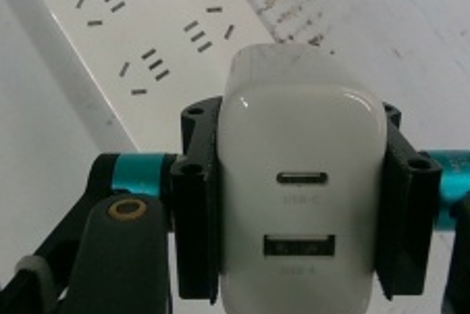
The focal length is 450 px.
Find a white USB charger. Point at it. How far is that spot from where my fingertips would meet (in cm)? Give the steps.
Where the fingertips would meet: pixel (274, 134), depth ~ 11.2 cm
White USB charger: pixel (302, 202), depth ~ 8.3 cm
Forward = object depth - fingertip depth = 8.3 - 11.2 = -2.9 cm
Right of the fingertips ~ 0.3 cm
Down from the fingertips ~ 1.1 cm
Straight-line distance = sqrt(forward**2 + right**2 + down**2) = sqrt((-2.9)**2 + 0.3**2 + 1.1**2) = 3.1 cm
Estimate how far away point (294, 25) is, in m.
0.25
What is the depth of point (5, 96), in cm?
25.5
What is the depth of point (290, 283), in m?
0.09
